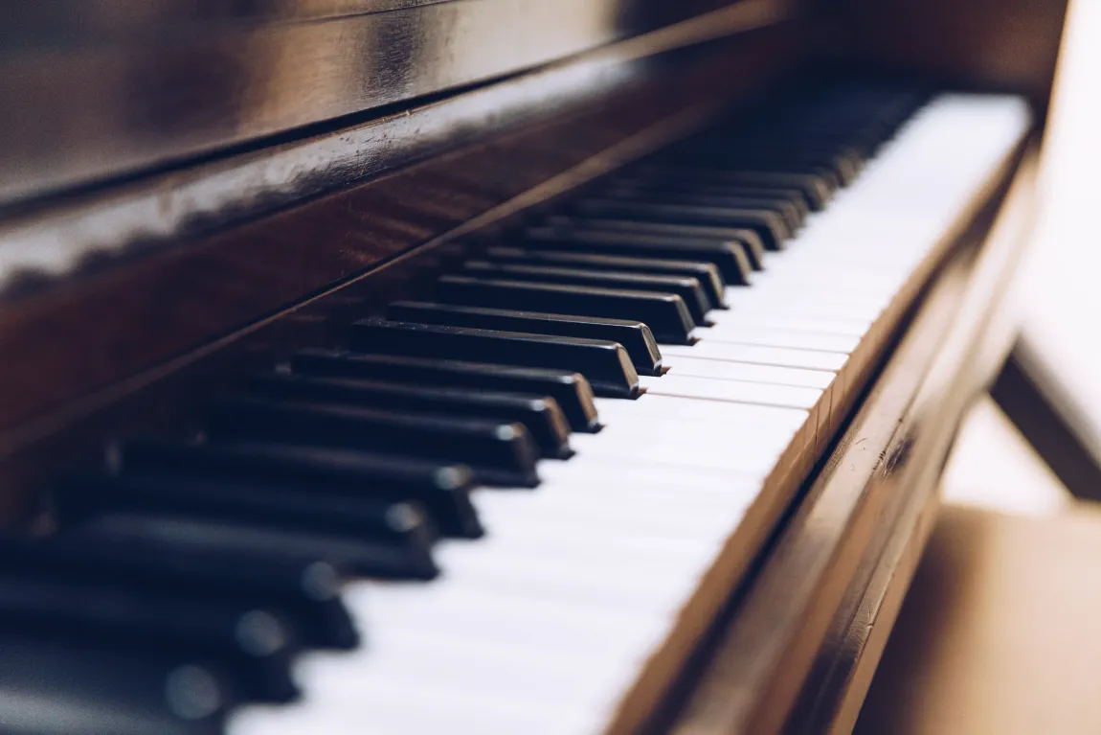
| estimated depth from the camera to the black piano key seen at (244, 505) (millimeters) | 373 |
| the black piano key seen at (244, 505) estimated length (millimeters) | 79 |
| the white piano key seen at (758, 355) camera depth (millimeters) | 497 |
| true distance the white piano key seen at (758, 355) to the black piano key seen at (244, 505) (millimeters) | 176 |
